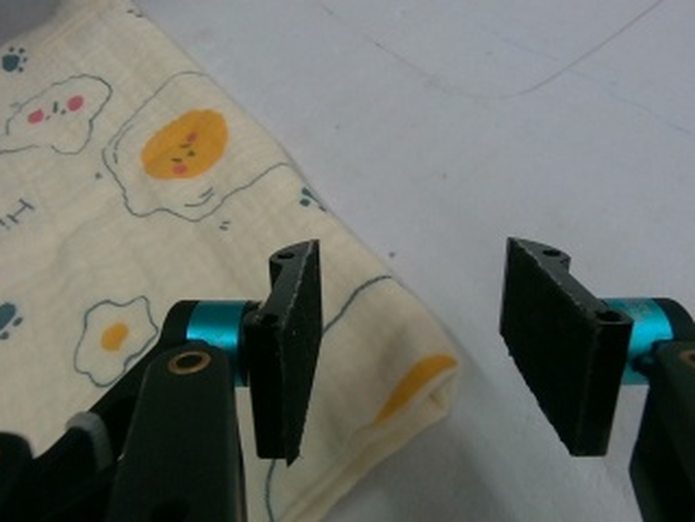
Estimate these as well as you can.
The spot at pixel x=570, y=125 — depth? A rough figure will do. Tell me briefly.
Answer:
16 cm or so.
How far is the spot at pixel x=570, y=125 away from the spot at pixel x=511, y=185? A rough figure will do. Tell me briefly.
Answer:
Roughly 3 cm in a straight line.
what's the gap in depth from the spot at pixel x=357, y=427 to the spot at pixel x=276, y=212
A rough figure will do. Tell me briefly.
Answer:
By about 5 cm.
How far do you reckon the spot at pixel x=470, y=301 is from the spot at pixel x=680, y=251? A rough figure will do. Tell me briefly.
Answer:
6 cm
For this image, determine the depth of the spot at pixel x=511, y=185. A rough figure will do. Tell me briefly.
Answer:
15 cm.
